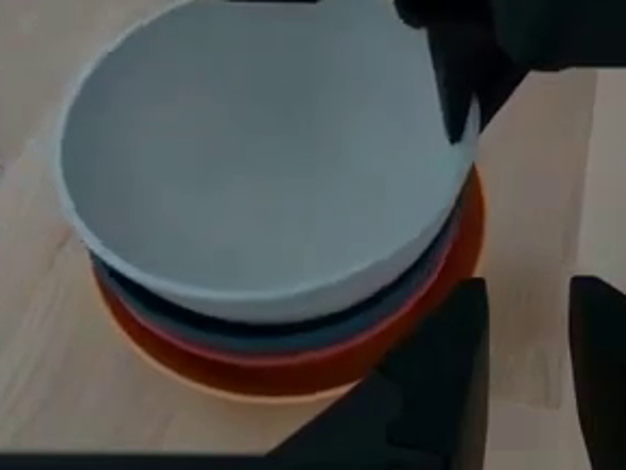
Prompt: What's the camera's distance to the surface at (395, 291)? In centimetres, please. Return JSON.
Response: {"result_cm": 26.5}

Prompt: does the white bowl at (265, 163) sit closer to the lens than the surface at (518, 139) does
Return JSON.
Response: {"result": true}

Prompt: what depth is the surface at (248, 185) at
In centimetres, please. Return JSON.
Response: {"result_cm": 31.6}

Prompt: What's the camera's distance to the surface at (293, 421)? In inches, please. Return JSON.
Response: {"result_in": 13.4}

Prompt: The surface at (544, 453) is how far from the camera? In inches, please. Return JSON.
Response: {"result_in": 12.6}

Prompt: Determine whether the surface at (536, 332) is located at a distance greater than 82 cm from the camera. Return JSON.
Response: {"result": false}

